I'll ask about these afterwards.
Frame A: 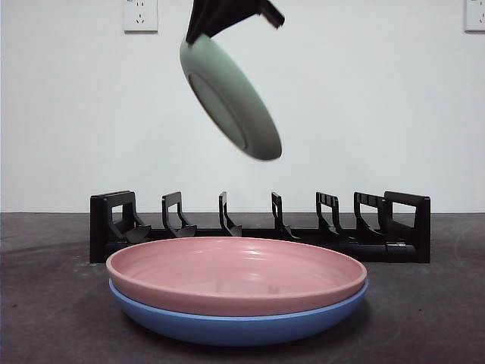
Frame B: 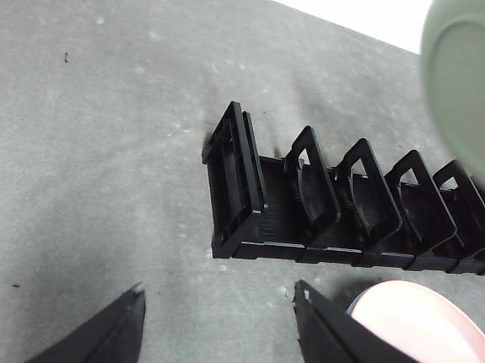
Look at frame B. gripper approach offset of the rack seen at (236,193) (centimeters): 21.1
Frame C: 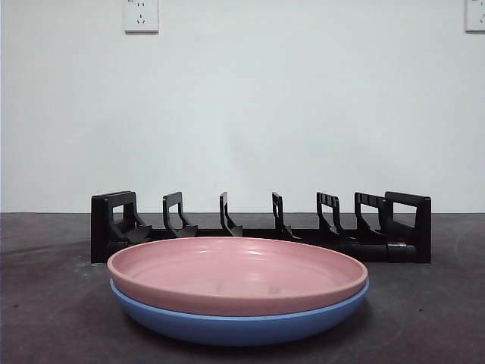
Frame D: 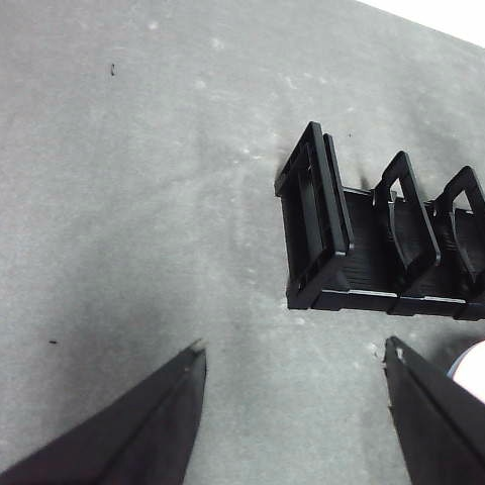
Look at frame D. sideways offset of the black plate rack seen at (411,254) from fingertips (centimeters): 9.1 to the right
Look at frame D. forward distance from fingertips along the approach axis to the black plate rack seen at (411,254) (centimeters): 23.8
